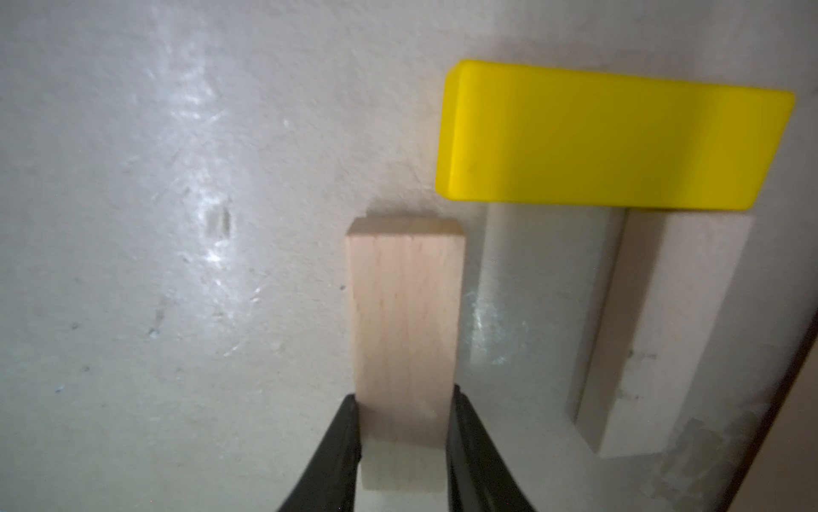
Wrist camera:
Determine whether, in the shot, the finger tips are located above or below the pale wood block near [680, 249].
Below.

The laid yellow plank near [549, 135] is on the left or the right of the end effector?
Right.

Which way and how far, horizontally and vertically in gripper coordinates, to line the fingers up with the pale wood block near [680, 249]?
Right 0.081 m, then up 0.051 m.

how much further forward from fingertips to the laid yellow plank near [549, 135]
Approx. 0.014 m.

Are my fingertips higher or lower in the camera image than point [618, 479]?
Higher.

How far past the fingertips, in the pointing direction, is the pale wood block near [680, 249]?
Approx. 0.015 m.

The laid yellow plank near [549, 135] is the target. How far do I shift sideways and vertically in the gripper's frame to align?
Right 0.035 m, then up 0.080 m.

